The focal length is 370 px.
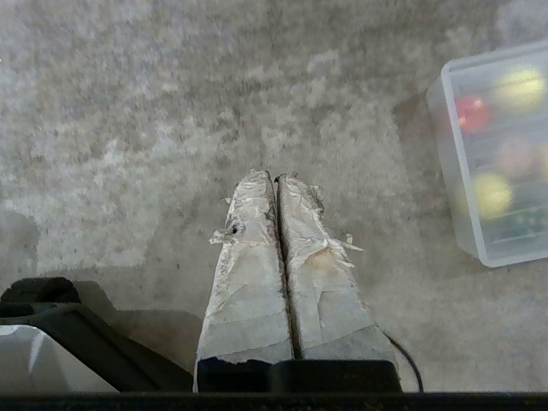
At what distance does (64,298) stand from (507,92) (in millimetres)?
670

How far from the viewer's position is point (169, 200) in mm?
563

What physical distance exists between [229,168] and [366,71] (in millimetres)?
252

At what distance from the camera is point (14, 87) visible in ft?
1.85

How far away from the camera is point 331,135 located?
1.853ft

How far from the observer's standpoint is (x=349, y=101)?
1.855 ft

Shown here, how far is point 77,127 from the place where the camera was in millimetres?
563

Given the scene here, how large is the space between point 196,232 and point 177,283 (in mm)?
85

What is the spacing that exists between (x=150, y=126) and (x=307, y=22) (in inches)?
11.34

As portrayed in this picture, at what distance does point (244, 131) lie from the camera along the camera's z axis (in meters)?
0.56

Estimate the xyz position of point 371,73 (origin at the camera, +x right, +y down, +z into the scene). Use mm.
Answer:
(144, -196, 566)

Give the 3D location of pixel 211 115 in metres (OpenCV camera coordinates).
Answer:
(-0.097, -0.139, 0.564)

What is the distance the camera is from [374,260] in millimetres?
563

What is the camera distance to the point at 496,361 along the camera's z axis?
1.858ft

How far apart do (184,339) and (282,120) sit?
370 millimetres

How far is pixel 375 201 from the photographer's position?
22.20 inches

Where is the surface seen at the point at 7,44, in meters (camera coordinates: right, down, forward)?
(-0.434, -0.263, 0.563)

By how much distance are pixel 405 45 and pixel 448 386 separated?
1.679 ft
